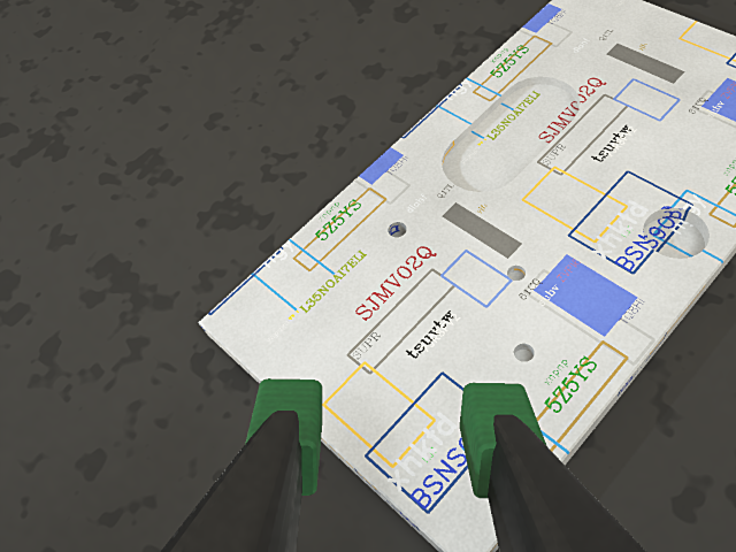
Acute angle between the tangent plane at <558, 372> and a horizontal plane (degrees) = 0
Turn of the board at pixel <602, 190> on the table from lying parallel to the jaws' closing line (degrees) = 47
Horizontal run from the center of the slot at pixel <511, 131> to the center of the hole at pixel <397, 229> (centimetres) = 5
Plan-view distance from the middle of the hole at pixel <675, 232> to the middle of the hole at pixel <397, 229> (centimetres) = 7
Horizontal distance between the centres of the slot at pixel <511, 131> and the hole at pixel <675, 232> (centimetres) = 6
